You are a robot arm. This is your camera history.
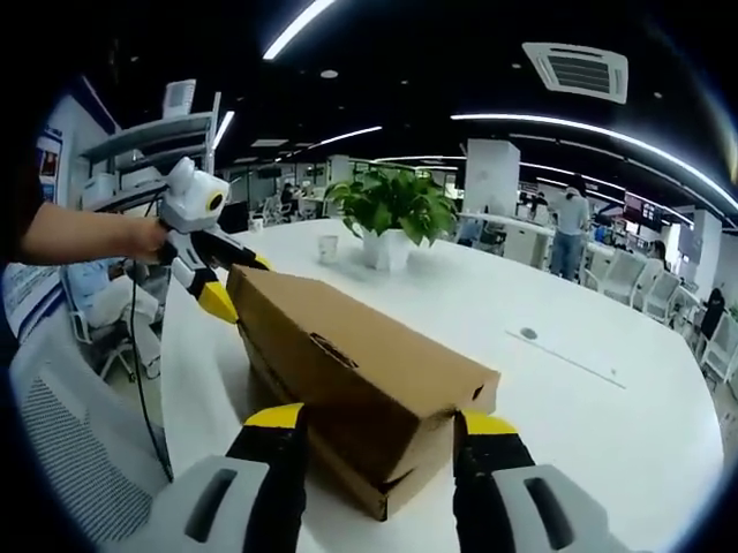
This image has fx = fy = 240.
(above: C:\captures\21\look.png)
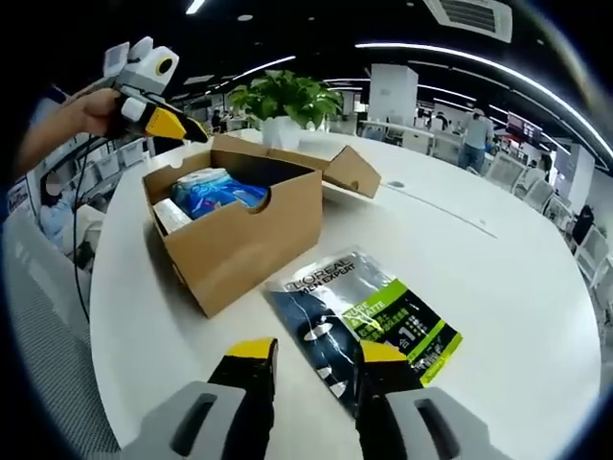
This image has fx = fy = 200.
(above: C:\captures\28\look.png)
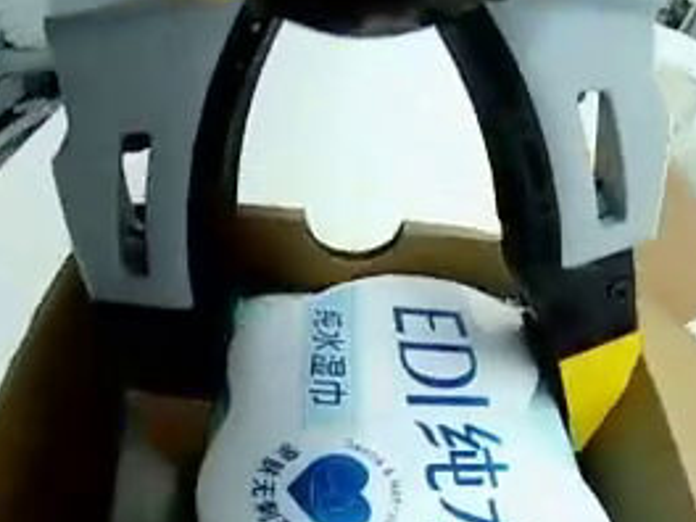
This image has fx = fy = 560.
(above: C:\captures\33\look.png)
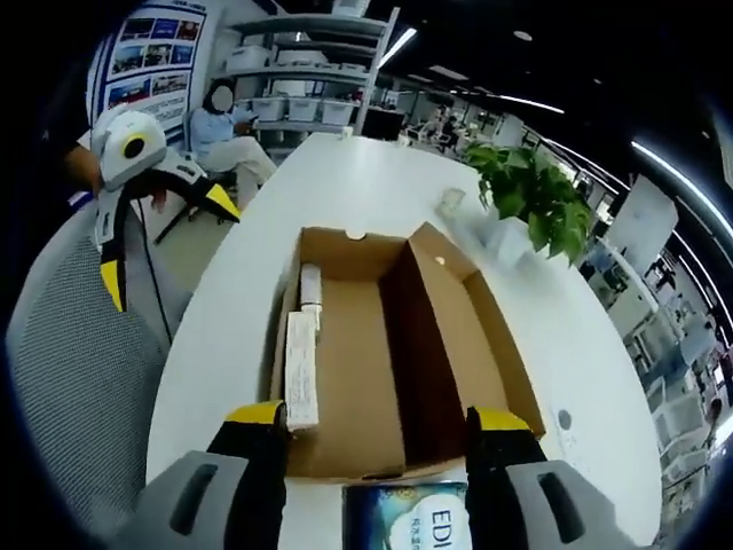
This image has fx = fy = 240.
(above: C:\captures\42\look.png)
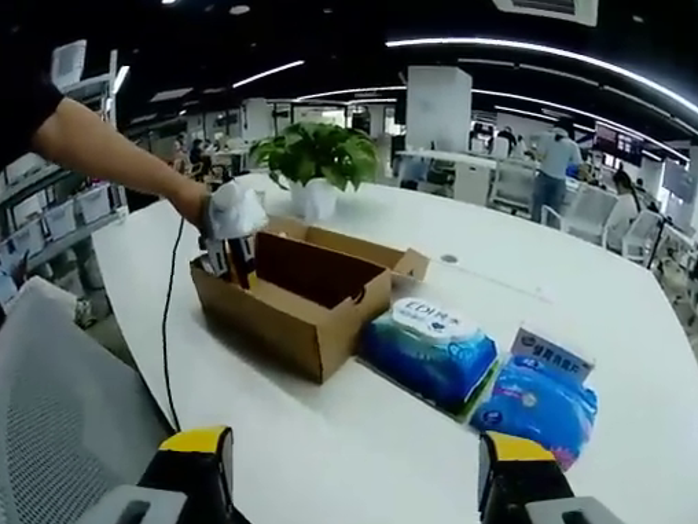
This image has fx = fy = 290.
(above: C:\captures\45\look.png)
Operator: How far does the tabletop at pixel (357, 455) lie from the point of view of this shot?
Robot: 23.5 centimetres
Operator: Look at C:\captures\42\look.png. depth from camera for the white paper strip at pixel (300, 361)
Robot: 20.4 centimetres
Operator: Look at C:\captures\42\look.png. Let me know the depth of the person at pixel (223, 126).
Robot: 118.5 centimetres
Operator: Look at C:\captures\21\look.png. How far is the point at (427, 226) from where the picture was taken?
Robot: 66.2 centimetres
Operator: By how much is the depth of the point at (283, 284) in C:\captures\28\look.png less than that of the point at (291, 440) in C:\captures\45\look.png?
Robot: 6.0 centimetres
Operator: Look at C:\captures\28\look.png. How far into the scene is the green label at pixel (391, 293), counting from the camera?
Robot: 18.2 centimetres
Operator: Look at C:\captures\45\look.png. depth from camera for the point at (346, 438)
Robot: 25.5 centimetres
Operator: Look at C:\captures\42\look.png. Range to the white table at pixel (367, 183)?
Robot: 69.6 centimetres
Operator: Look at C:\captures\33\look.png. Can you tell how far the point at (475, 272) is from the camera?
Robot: 16.9 centimetres
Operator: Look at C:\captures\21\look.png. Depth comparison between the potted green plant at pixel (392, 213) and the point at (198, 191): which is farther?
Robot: the potted green plant at pixel (392, 213)
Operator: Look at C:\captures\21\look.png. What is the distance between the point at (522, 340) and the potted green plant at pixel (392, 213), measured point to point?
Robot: 43.9 centimetres
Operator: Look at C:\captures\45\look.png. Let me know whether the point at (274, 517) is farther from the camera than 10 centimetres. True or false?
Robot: true
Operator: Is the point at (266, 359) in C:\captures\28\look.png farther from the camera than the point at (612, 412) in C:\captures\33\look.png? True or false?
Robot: false
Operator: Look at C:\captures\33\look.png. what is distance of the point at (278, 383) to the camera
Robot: 10.8 centimetres
